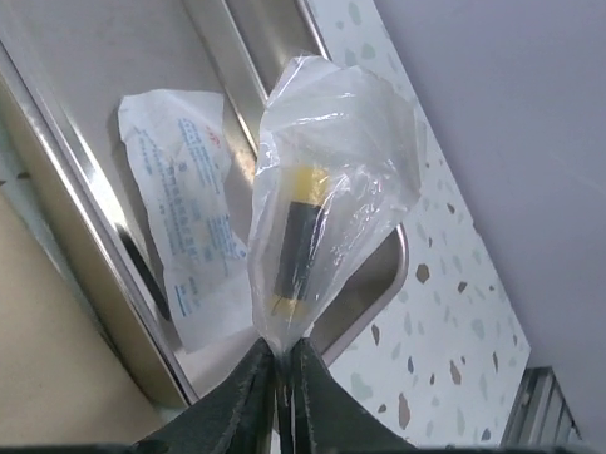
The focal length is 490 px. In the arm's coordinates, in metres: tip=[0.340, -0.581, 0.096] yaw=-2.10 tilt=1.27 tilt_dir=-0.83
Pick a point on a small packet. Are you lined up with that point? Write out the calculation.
Small packet: at (177, 156)
Spot straight below the gripper: (164, 362)
Error right in the image ~ -0.008 m, ignoring height (the point only appears right of the landing spot because of the viewpoint)
Error up in the image ~ 0.088 m
Image right, in the arm's axes = (cos(yaw), sin(yaw)) = (cos(-2.10), sin(-2.10)) = (-0.505, -0.863)
Image up, in the arm's axes = (-sin(yaw), cos(yaw)) = (0.863, -0.505)
Move = error right * image right + error up * image up = -0.008 * (-0.505, -0.863) + 0.088 * (0.863, -0.505) = (0.080, -0.038) m
Goal = tip + move = (0.340, -0.581) + (0.080, -0.038) = (0.420, -0.619) m
Length of the move = sqrt(0.080**2 + (-0.038)**2) = 0.089 m
Lined up (within 0.02 m)? 0.089 >= 0.02, so no
